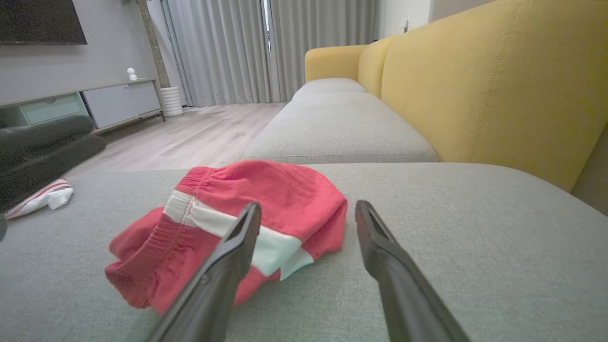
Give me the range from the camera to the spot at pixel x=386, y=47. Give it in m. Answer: 1.44 m
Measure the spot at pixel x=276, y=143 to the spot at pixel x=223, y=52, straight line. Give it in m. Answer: 3.48 m
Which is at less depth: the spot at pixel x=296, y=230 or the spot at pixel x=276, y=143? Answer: The spot at pixel x=296, y=230
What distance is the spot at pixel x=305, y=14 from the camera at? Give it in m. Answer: 3.10 m
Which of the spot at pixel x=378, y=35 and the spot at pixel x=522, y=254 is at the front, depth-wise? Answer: The spot at pixel x=522, y=254
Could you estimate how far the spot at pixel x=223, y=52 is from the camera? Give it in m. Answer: 3.40 m
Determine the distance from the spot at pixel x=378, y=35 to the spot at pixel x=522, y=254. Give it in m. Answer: 3.61 m
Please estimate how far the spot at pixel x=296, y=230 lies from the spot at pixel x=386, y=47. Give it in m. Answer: 1.63 m
